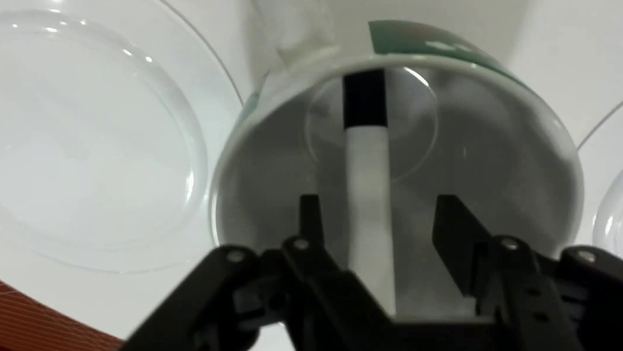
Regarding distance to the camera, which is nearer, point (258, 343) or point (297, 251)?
point (297, 251)

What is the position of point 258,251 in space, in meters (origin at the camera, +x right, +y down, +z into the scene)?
(-0.020, 0.028, 0.159)

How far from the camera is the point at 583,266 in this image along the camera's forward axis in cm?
11.5

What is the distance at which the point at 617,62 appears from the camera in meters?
0.200

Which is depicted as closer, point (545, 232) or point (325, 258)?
point (325, 258)

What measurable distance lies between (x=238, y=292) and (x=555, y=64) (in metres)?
0.178

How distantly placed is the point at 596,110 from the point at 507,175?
72 mm

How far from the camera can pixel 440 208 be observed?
0.529ft

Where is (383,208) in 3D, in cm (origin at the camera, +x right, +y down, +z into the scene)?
(2.6, 1.2, 15.6)

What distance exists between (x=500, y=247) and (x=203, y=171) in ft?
0.500

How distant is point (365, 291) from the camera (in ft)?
0.317

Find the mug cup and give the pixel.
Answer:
(271, 195)

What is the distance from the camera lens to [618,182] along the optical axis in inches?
9.09

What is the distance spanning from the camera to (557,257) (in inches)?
6.08

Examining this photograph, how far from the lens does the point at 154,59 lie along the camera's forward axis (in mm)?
198

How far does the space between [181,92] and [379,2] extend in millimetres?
100

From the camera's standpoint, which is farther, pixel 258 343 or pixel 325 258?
pixel 258 343

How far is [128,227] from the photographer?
24.6 cm
